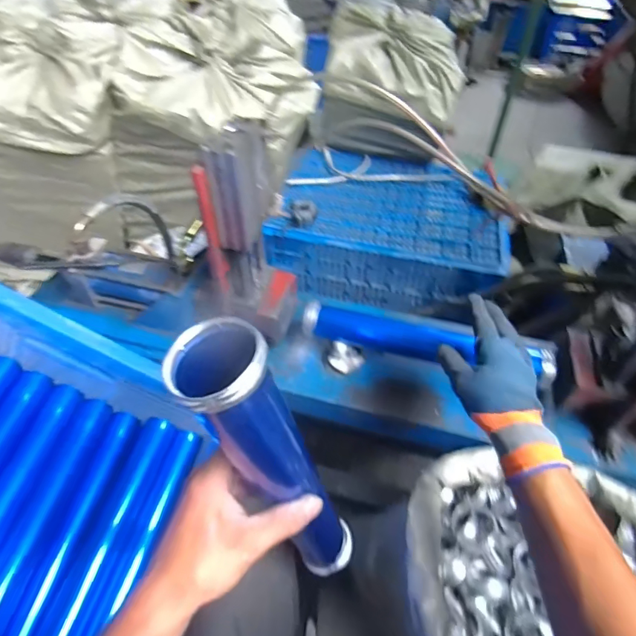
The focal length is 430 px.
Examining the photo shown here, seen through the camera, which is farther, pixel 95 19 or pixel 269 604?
pixel 95 19

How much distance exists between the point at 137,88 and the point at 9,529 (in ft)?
2.71

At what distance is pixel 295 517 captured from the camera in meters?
0.35

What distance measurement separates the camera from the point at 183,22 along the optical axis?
0.95m

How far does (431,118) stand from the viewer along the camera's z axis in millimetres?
1055

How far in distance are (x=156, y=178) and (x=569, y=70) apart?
236.7 cm

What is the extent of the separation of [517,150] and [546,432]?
163.0 cm

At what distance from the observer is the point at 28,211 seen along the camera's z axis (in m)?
1.18

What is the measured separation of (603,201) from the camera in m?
1.03

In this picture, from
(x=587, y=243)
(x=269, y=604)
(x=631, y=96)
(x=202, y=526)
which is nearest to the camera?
(x=202, y=526)

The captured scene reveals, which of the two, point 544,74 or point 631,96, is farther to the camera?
point 544,74

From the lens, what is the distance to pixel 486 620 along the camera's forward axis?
0.56m

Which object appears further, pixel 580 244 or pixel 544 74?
pixel 544 74

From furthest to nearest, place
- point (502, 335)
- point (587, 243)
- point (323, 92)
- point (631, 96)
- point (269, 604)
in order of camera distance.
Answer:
point (631, 96) → point (323, 92) → point (587, 243) → point (269, 604) → point (502, 335)

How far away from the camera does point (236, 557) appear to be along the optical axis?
327 mm

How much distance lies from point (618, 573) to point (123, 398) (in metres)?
0.73

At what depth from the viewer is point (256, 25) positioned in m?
1.06

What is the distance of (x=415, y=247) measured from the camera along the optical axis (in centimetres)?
104.0

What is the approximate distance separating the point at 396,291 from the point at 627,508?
676 millimetres

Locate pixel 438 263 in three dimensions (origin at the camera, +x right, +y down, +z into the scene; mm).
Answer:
(291, -134, 1018)

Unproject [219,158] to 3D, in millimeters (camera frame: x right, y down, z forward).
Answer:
(-102, -167, 441)

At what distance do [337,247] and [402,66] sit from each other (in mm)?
498

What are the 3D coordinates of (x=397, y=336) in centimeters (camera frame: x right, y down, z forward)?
(14.3, 3.0, 76.6)
